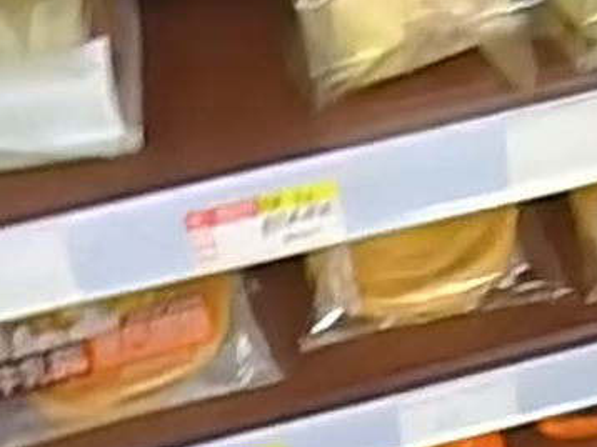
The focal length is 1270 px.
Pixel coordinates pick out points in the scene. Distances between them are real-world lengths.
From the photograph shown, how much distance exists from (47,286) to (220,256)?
74 mm

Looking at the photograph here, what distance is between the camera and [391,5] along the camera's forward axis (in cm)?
50.6

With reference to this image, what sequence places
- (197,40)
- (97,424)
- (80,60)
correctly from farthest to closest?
(97,424)
(197,40)
(80,60)

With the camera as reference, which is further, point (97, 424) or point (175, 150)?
point (97, 424)

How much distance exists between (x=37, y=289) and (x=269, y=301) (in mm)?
218

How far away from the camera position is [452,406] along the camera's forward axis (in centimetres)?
72.9

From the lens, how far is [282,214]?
538 mm

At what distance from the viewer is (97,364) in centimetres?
70.2

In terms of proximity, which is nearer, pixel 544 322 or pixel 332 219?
pixel 332 219

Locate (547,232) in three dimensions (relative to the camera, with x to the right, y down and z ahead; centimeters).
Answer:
(14.9, 0.5, 75.3)

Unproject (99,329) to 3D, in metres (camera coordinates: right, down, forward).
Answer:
(-0.112, 0.060, 0.723)

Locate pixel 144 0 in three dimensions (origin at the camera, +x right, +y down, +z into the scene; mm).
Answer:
(-69, -100, 589)

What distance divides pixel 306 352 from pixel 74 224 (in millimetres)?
224

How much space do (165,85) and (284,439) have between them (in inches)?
9.77

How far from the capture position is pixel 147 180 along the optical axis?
532 mm

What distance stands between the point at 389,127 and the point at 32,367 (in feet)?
0.925

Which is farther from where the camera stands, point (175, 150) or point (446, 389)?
point (446, 389)

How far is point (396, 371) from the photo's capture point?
729 millimetres

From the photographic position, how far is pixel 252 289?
2.430 ft

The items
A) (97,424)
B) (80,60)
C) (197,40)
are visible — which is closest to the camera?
(80,60)

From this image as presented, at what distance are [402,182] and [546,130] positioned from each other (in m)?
0.065

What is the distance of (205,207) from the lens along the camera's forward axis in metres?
0.531

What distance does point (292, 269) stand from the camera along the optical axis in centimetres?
74.6
